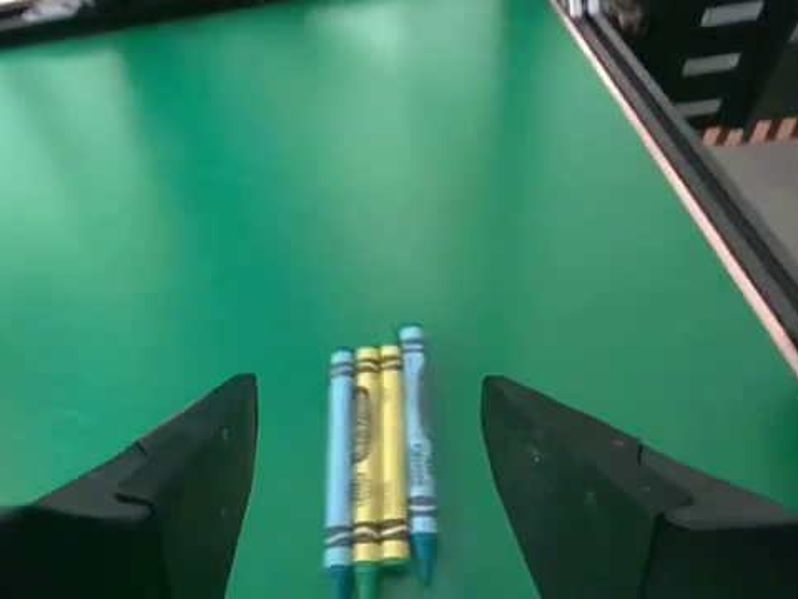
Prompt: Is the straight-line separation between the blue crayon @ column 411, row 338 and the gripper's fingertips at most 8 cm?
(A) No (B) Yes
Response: A

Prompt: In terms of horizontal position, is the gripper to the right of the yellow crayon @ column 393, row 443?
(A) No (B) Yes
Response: A

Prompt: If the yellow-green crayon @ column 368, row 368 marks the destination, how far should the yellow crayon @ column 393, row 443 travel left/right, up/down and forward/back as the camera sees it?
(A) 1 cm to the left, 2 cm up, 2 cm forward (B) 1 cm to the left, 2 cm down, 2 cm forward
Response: A

